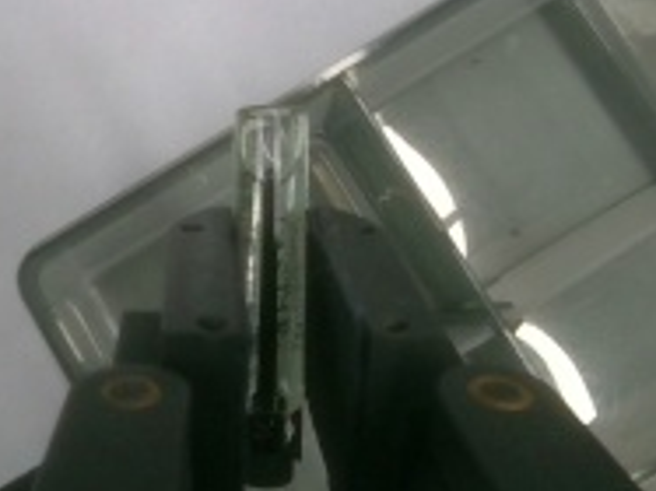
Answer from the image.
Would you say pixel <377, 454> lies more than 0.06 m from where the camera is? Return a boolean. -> true
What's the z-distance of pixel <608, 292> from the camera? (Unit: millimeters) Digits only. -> 172
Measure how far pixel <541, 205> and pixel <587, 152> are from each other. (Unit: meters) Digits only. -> 0.015
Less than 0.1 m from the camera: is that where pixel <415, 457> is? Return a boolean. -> true
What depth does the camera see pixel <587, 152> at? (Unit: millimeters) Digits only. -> 174
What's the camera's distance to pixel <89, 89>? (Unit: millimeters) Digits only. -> 167
